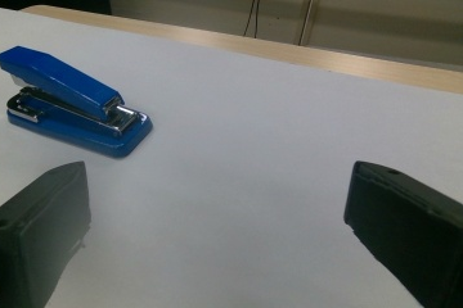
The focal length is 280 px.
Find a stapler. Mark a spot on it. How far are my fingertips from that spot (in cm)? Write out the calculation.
Where the fingertips would meet: at (213, 169), depth ≈ 11.2 cm
Stapler: at (66, 105), depth ≈ 23.0 cm
Forward = object depth - fingertip depth = 23.0 - 11.2 = 11.8 cm
Right of the fingertips ≈ -11.2 cm
Down from the fingertips ≈ -4.6 cm
Total distance = √(forward² + right² + down²) = √(11.8² + (-11.2)² + (-4.6)²) = 16.9 cm
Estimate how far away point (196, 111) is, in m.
0.259
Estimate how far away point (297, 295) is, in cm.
14.2
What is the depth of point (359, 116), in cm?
24.5
